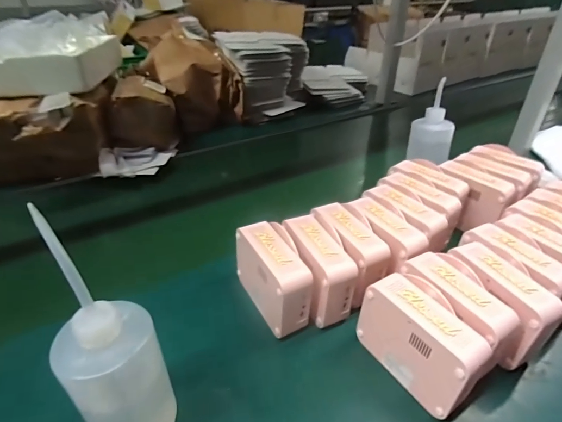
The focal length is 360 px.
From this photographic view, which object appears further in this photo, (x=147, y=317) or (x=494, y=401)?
(x=494, y=401)

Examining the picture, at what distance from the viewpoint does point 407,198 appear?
537 millimetres

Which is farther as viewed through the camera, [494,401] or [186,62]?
[186,62]

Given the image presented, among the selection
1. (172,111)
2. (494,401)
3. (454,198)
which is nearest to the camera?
(494,401)

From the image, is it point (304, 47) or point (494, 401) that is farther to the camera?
point (304, 47)

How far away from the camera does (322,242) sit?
44.9 cm

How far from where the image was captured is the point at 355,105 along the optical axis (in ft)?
3.738

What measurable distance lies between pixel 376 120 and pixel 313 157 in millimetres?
229

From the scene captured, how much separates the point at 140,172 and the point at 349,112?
2.171 ft

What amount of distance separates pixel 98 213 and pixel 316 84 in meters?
0.759

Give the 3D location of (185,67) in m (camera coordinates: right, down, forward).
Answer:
(-0.241, -0.361, 0.907)

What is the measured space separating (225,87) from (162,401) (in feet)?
2.542

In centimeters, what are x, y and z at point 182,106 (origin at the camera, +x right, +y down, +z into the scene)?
(-24.5, -25.8, 89.6)

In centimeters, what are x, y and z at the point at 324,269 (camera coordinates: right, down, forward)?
(5.0, 6.7, 41.5)

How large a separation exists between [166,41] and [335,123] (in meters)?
0.531

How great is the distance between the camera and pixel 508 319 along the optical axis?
36.6cm

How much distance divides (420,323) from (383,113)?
0.920 metres

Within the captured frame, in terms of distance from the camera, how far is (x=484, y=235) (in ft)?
1.530

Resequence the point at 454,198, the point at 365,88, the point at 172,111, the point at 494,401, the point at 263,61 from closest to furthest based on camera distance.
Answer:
the point at 494,401 → the point at 454,198 → the point at 172,111 → the point at 263,61 → the point at 365,88

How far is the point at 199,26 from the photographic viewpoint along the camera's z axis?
1495 mm

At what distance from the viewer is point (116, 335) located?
0.285 m

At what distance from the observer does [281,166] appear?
3.556ft

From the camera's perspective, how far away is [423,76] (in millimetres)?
1208
